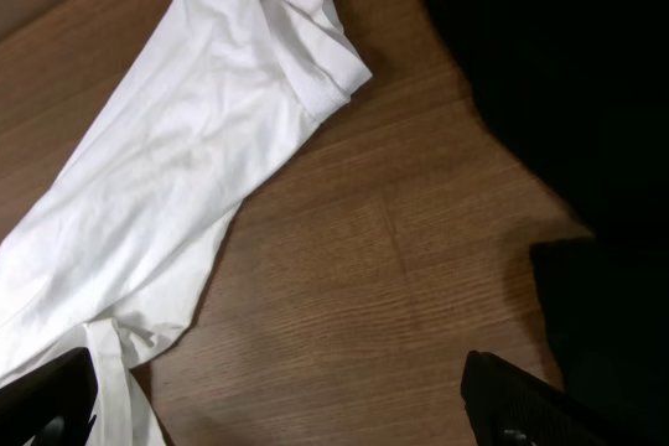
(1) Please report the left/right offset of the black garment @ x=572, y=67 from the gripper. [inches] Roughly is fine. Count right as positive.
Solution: 7
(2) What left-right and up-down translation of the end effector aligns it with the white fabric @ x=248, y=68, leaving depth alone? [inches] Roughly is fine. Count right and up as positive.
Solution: [-1, 2]
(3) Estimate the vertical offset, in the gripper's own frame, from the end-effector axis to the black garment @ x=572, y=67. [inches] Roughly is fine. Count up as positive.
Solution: 2
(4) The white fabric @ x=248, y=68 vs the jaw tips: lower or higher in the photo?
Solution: higher
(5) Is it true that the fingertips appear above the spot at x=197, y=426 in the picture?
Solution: yes
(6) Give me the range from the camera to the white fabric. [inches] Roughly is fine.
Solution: 12
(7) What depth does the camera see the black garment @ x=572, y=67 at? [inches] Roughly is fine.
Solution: 10
